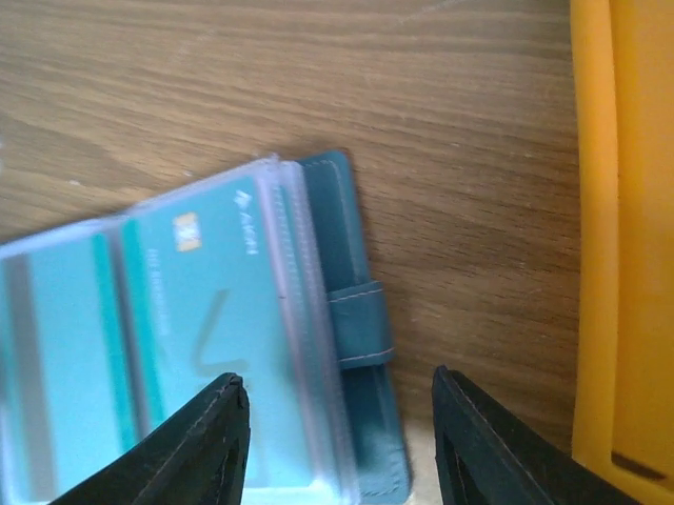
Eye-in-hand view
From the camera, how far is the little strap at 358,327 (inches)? Around 4.5 in.
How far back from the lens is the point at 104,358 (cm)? Around 13.5 cm.
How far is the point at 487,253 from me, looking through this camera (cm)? Around 11.4 cm.
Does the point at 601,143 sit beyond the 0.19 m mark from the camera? No.
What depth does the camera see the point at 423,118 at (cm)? Around 12.1 cm.
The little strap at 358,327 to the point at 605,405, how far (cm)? Around 5.9 cm.
